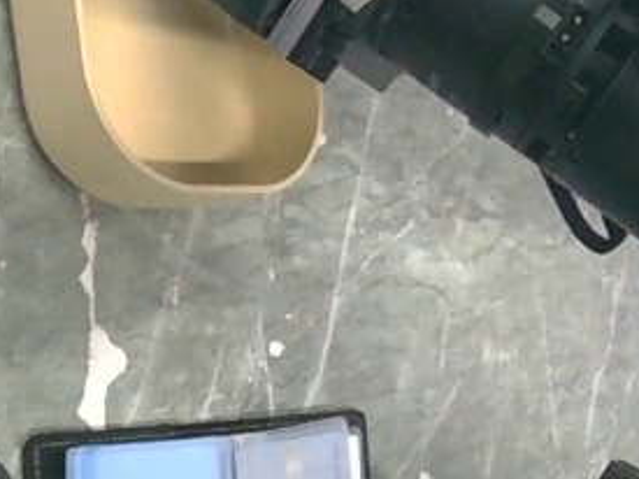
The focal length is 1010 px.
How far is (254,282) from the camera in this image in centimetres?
39.4

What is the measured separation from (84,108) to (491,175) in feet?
0.889

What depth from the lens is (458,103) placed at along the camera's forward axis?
0.269 metres

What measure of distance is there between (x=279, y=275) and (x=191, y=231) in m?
0.046

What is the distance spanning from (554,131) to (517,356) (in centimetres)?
28.2

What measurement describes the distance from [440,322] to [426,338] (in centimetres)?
1.4

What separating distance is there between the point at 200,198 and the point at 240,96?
0.068 m

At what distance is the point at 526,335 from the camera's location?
529 millimetres

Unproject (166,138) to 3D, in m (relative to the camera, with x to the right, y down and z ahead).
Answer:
(-0.055, -0.035, 0.368)

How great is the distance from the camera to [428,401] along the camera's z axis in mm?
462

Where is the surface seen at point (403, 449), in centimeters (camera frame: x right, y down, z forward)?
(3.7, 9.5, 44.2)

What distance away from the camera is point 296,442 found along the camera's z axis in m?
0.382

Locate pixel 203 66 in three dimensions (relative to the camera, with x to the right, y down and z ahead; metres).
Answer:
(-0.043, -0.064, 0.386)

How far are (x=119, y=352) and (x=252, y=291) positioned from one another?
2.63 inches

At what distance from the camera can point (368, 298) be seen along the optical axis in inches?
17.39

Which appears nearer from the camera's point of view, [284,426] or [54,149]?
[54,149]

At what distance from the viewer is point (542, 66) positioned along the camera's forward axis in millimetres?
249

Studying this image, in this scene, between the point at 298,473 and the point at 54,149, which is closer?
the point at 54,149

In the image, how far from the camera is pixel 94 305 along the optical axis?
340mm

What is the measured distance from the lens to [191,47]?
0.384 meters
